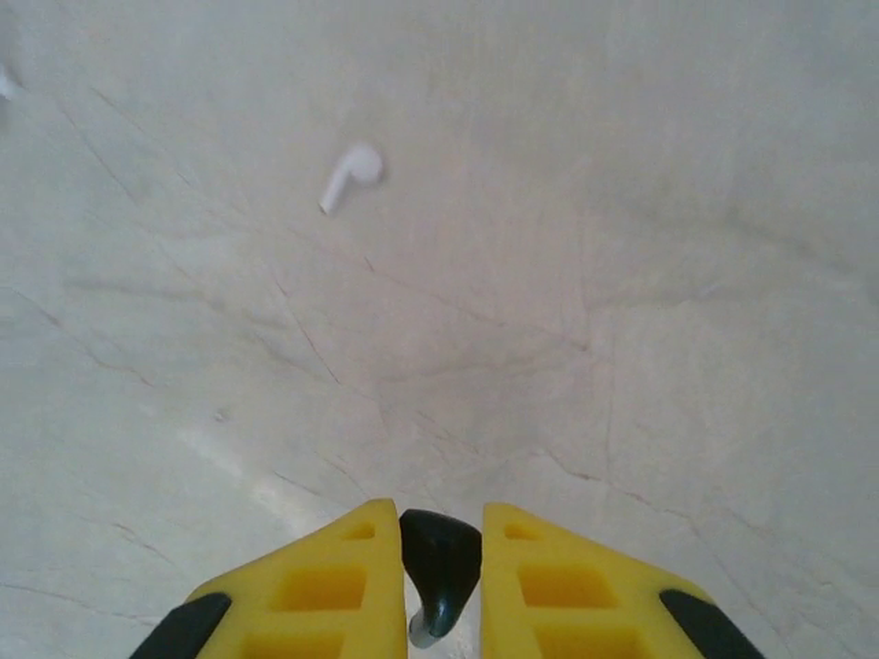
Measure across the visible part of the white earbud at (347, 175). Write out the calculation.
True size ≈ 2.8 cm
Edges: (325, 190), (379, 155)
Size in the image = √((379 - 325)² + (190 - 155)²) = 64 px
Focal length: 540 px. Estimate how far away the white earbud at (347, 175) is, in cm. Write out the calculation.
Depth = focal length × true size / size in the image = 540 × 2.8 / 64 = 23.6 cm
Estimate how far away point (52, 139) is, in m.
0.244
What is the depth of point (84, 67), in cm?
24.2
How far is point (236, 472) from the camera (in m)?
0.238
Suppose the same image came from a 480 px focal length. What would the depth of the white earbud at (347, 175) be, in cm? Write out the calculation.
Depth = focal length × true size / size in the image = 480 × 2.8 / 64 = 21.0 cm
